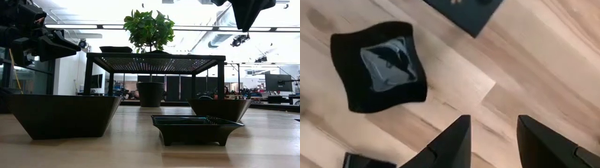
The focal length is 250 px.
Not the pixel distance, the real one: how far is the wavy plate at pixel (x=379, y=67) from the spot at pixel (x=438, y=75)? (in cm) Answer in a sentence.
They're about 6.8cm apart.
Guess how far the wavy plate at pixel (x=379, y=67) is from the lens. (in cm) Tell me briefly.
Estimated at 27.2cm.
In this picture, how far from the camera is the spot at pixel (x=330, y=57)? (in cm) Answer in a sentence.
It's 30.2cm away.
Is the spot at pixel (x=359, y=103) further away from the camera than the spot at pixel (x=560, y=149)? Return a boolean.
True
